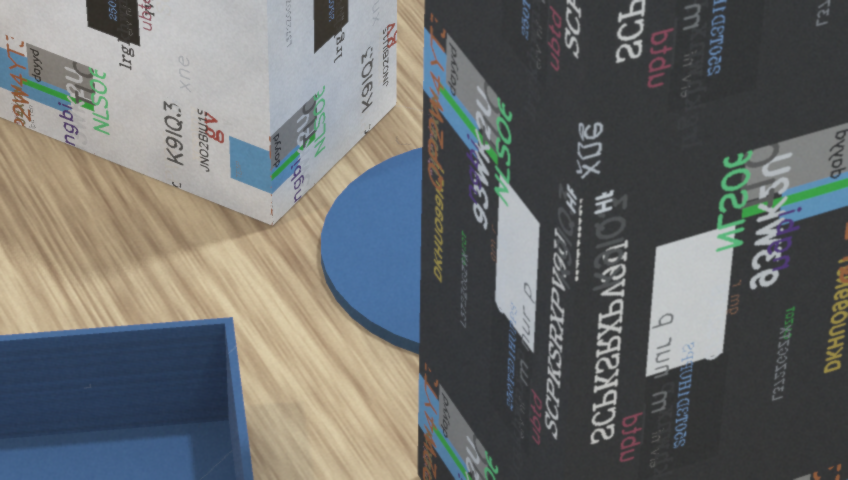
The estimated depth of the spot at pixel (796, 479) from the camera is 26.8 in.
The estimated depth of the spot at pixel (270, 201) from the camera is 31.8 in.
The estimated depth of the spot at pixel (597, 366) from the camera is 24.8 in.
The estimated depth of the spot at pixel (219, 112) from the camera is 31.4 in.
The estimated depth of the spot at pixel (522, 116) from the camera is 24.1 in.
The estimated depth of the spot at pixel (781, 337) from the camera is 25.6 in.
